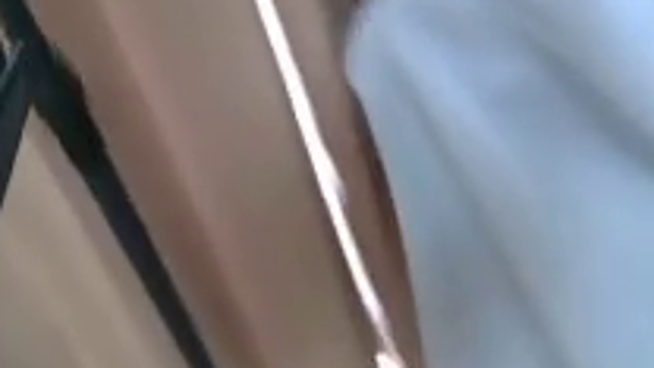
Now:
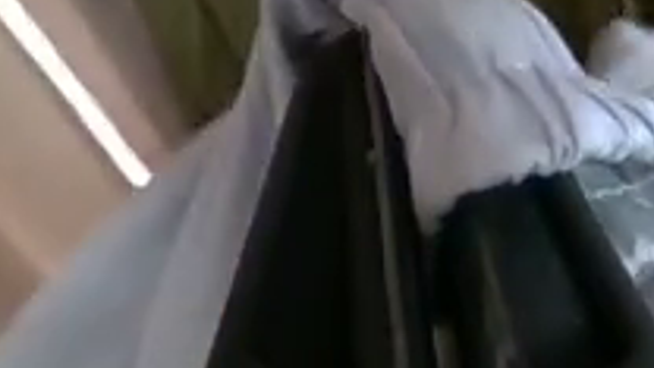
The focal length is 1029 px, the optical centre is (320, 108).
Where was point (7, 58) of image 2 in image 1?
[240, 19]
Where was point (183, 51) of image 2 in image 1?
hidden
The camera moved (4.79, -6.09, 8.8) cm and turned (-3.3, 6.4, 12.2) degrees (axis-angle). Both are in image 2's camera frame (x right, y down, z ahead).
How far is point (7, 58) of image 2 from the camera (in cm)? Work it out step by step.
In image 1: (240, 19)
Lens distortion: small
Without the rotation = (240, 19) rotated by (3.3, -6.4, -12.2) degrees = (99, -11)
Shift in x = 99 − 7 = 92 px
Pixels from centre = 99 − 320 = -221 px
Depth = (focal length × move right − pixels from centre × move ahead) / shift = (1029 × 4.79 − (-221) × 8.8) / 92 = (4928.91 − (-1944.8)) / 92 = 6873.71 / 92 = 74.7 cm
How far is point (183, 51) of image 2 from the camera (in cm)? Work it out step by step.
In image 1: hidden, so can't triangulate
Depth by eye ≈ 82.4 cm
